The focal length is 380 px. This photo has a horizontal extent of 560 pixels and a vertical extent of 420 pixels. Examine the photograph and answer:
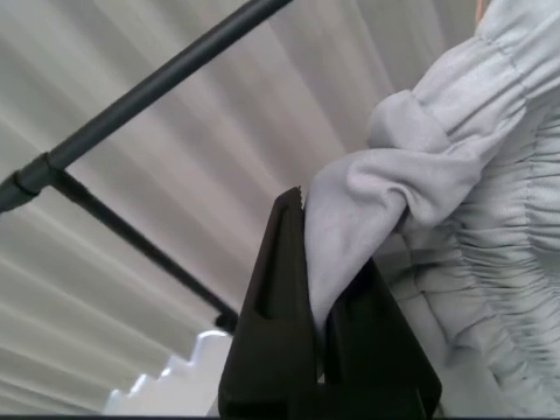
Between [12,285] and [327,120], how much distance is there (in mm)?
1135

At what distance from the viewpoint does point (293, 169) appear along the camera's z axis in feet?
4.00

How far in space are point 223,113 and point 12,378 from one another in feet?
4.27

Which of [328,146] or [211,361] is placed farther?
[211,361]

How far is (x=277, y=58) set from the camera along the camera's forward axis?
3.280 ft

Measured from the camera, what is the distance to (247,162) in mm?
1161

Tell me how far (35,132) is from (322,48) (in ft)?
2.58

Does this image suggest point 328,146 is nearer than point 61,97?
No

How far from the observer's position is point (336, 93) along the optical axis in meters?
1.10

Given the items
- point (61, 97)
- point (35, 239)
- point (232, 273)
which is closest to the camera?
point (61, 97)

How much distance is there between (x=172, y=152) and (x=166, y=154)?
1.9cm

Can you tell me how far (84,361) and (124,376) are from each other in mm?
192

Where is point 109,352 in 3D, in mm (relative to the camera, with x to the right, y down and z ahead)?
(-681, 569, 1461)

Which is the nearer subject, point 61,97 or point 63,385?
point 61,97

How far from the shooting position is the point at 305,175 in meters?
1.24

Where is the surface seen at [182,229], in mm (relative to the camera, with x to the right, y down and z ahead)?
(-326, 64, 1242)

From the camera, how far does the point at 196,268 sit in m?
1.32

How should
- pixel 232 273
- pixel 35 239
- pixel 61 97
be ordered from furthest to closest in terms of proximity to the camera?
pixel 232 273 → pixel 35 239 → pixel 61 97

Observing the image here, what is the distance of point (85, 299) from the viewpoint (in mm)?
1288

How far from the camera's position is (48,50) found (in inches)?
33.28

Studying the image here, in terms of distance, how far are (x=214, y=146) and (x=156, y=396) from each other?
111.7cm

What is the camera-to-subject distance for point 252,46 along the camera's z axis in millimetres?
960

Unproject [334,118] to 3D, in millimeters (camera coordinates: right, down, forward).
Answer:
(163, -278, 1142)
